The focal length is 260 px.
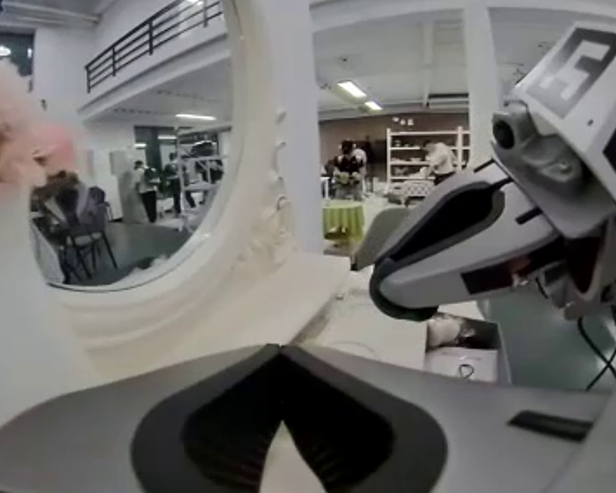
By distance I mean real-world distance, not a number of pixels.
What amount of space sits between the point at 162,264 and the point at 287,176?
310 mm

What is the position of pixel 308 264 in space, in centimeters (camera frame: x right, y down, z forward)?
(0.1, 4.0, 57.2)

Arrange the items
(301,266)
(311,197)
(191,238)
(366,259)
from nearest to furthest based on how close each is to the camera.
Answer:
(191,238), (301,266), (311,197), (366,259)

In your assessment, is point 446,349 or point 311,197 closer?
point 446,349

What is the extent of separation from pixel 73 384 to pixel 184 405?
13.6 centimetres

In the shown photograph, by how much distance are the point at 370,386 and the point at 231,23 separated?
0.529 meters

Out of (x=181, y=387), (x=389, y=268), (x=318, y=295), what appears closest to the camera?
(x=181, y=387)

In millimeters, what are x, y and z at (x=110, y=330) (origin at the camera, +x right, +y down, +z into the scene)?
(-189, 88, 210)

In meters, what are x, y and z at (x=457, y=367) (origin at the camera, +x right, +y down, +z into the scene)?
(0.217, 0.177, 0.352)

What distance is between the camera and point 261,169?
1.429 feet

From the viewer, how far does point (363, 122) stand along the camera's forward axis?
4.585 metres

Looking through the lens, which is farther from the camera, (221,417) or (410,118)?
(410,118)

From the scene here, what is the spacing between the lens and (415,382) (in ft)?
0.253

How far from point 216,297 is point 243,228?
11.7 centimetres

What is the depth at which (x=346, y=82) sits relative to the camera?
3802 millimetres

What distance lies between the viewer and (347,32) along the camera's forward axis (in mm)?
2216

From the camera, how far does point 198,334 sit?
0.336m

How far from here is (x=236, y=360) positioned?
0.307 feet

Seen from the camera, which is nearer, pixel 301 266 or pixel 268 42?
pixel 268 42

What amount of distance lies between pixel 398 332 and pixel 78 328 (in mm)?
388

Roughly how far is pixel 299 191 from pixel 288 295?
0.885 feet

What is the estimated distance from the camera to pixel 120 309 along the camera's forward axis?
22.3 cm

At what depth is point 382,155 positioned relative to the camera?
15.281 ft
